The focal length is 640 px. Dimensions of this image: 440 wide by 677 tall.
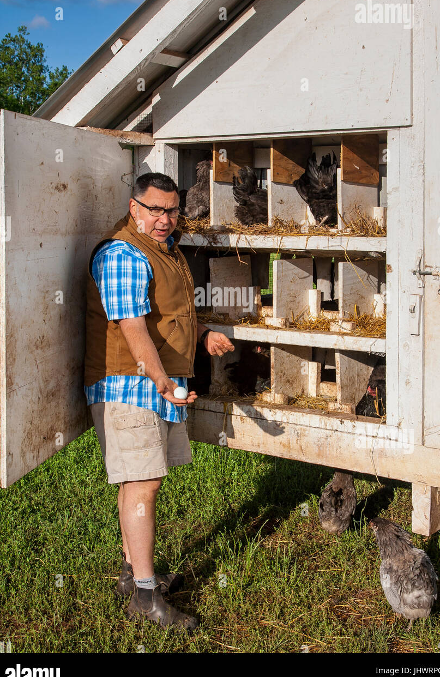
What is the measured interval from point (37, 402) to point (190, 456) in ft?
3.24

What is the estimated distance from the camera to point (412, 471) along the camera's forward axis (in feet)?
10.8

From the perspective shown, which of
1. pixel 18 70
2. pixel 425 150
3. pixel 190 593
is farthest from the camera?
pixel 18 70

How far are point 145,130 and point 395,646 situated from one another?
3.19m

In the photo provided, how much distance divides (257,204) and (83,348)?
1454 millimetres

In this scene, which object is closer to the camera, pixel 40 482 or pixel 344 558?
pixel 344 558

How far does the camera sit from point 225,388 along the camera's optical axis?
4.16m

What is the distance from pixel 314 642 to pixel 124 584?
108 centimetres

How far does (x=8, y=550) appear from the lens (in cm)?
410

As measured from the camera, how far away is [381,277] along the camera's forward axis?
13.3 ft

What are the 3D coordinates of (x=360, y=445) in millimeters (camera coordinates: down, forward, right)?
(564, 3418, 742)

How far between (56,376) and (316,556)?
2032mm

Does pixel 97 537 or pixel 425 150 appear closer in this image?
pixel 425 150

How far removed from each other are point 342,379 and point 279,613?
1311mm

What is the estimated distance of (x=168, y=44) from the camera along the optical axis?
10.7 feet

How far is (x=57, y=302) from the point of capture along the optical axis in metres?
3.23

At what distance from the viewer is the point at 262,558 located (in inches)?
157

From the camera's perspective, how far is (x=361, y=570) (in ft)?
12.8

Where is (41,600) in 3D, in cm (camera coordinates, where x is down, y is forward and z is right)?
(144, 356, -98)

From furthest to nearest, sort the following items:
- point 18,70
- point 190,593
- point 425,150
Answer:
1. point 18,70
2. point 190,593
3. point 425,150

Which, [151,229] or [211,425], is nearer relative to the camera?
[151,229]

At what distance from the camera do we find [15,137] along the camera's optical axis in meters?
2.79

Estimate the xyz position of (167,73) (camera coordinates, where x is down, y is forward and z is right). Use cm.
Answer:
(-154, 371, -30)
